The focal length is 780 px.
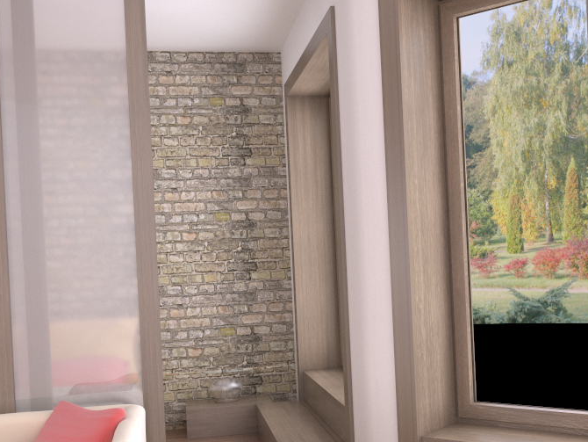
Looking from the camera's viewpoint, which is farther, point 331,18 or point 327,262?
point 327,262

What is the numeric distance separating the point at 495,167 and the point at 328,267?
271 centimetres

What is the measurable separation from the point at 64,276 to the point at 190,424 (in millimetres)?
2760

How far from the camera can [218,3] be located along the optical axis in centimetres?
567

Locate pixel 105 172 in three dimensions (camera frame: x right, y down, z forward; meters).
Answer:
(-0.93, -0.24, 3.94)

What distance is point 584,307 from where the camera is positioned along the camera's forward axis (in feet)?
12.0

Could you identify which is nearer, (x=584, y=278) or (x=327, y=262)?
(x=584, y=278)

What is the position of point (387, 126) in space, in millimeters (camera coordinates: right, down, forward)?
(476, -476, 3966)

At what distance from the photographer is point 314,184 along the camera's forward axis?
653cm

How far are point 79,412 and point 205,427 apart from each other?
2.97m

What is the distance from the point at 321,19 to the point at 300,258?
214cm

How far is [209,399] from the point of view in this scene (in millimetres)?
6690

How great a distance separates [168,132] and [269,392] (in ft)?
7.93

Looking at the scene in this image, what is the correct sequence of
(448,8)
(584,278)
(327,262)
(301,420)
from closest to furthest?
(584,278), (448,8), (301,420), (327,262)

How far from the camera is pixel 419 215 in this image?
3.96m

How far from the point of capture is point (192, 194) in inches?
268

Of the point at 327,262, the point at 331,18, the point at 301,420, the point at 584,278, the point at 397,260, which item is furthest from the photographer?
the point at 327,262

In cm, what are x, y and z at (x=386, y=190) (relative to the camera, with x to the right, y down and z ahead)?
(48, -16, 400)

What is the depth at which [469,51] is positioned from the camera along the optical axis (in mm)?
4100

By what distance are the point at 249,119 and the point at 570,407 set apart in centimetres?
408

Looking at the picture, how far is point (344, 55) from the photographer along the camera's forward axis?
443 centimetres

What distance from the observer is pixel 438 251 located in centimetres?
408

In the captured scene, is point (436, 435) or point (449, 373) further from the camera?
point (449, 373)
